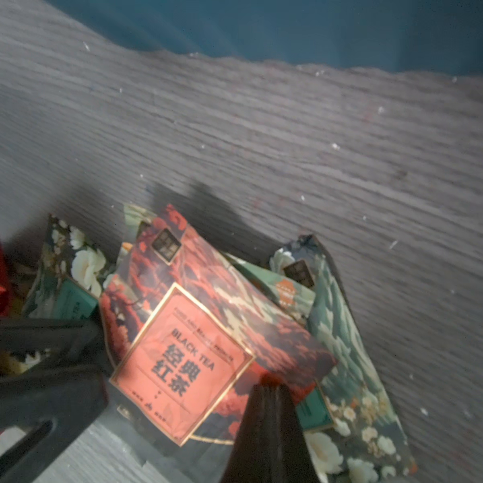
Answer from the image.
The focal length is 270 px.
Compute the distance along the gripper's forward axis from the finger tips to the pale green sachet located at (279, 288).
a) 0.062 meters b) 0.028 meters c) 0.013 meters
c) 0.013 meters
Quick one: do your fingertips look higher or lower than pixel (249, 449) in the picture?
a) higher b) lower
a) higher
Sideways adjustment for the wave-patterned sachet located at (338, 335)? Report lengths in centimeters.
right by 1.9 centimeters
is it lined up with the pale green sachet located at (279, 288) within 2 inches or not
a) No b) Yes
b) Yes
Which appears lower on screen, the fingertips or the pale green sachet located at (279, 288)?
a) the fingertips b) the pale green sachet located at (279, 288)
a) the fingertips
